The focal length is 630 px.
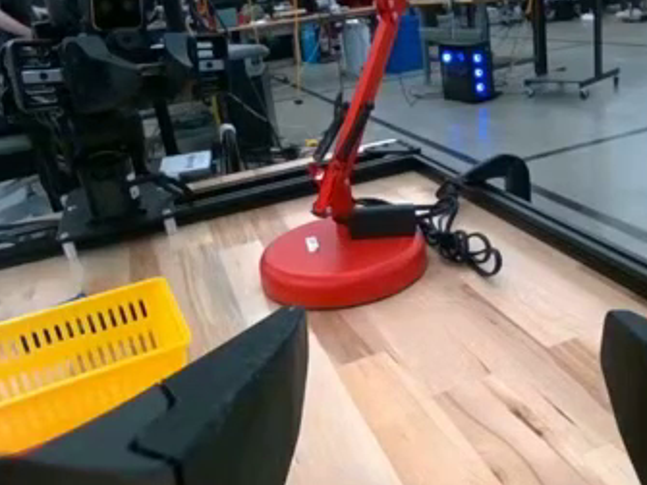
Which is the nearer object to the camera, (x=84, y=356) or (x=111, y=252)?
(x=84, y=356)

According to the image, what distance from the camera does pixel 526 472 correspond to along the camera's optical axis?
313mm

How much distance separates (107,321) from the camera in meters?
0.465

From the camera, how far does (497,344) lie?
42.1 centimetres

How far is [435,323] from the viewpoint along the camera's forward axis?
1.516 feet

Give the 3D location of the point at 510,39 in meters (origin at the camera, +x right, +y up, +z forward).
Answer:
(1.514, 1.637, 4.898)

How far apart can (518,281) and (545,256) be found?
54mm

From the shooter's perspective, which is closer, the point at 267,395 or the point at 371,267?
the point at 267,395

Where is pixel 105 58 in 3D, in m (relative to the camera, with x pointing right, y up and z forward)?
(-0.174, 0.149, 0.528)

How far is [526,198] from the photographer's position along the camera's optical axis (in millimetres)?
694

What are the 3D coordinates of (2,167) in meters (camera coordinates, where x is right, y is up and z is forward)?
(-0.545, 0.130, 1.144)

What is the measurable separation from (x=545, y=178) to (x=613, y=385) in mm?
3092

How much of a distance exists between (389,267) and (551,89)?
14.690 feet

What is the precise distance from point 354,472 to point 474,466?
6.4 cm

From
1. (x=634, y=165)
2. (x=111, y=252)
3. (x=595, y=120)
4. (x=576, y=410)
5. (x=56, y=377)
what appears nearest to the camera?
(x=576, y=410)

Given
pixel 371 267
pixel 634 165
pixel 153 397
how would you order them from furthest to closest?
pixel 634 165, pixel 371 267, pixel 153 397

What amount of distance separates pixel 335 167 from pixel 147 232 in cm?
29.2

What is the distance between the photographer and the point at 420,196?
0.723 meters

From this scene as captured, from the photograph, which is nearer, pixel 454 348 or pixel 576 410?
pixel 576 410

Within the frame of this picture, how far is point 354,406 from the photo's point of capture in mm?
388

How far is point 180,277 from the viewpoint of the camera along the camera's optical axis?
24.30 inches

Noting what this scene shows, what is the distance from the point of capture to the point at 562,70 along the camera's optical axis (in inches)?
180.06

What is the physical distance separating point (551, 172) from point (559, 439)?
295.7cm
